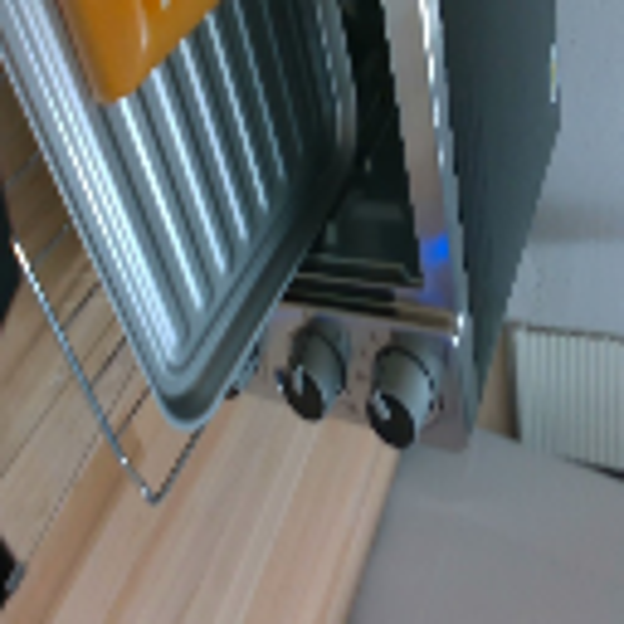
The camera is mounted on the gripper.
I want to know how far the point at (450, 358) is from the camera. [centimetres] Roughly is fine.
33 centimetres

How far does the orange bread at pixel (153, 41) lie from the point of view of this shot (centimetres)? Roughly is fine.
25 centimetres

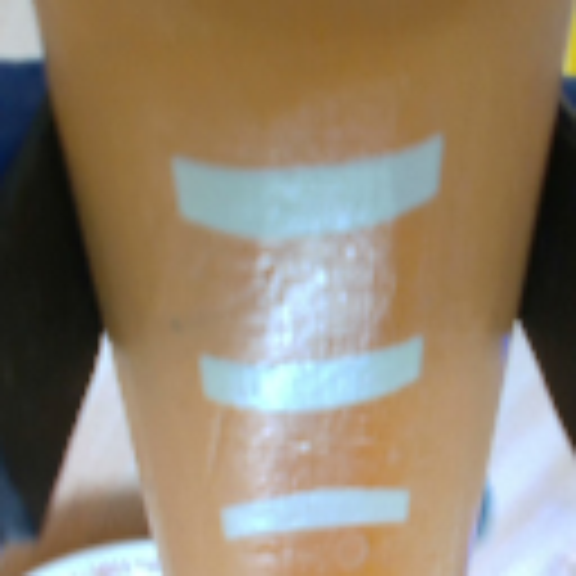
I want to know how far the point at (506, 488) is from the camera. [centimetres] Roughly is fine.
36 centimetres

How far does the point at (528, 492) lie from the point of view of this shot (centimetres)? Roughly is fine.
36 centimetres

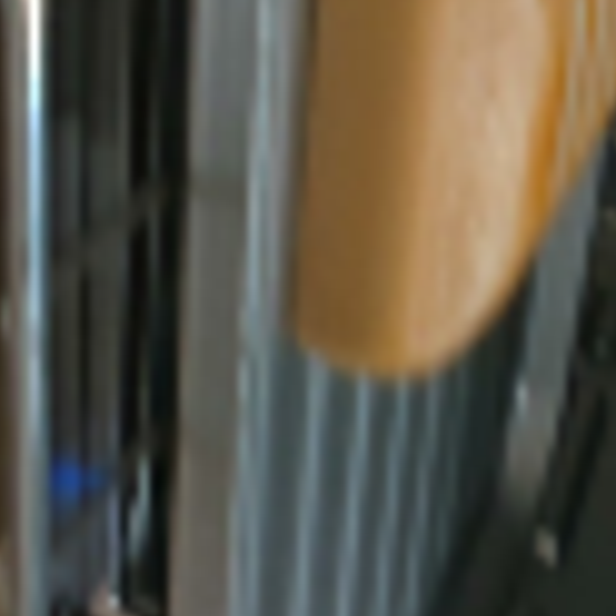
I want to know how far the bread at pixel (481, 24) is from the camera. [centimetres] Roughly is fine.
15 centimetres

How far does the barred oven pan at pixel (312, 531) lie from the point of view of this shot (centimetres)? Roughly is fine.
20 centimetres

